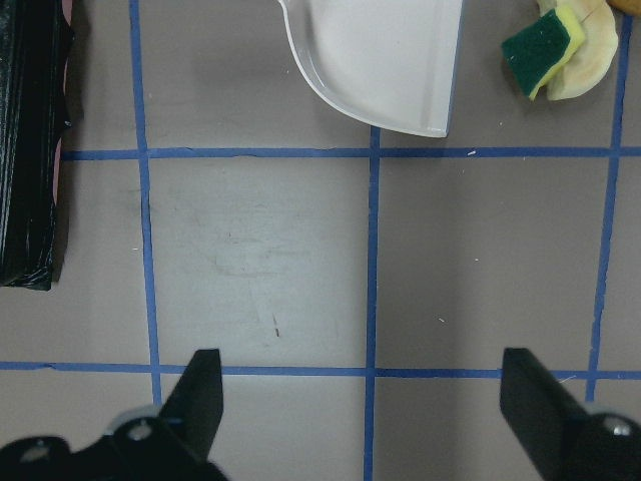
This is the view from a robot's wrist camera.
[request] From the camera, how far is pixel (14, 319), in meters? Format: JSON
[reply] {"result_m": 0.515}
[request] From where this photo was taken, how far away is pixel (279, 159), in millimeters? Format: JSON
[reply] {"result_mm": 476}
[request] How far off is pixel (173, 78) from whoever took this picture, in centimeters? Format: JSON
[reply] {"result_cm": 46.7}
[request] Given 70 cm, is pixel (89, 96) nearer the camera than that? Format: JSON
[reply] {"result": true}
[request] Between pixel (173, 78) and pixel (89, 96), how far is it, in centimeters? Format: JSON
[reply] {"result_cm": 8.9}
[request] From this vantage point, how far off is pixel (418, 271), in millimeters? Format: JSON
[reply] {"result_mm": 488}
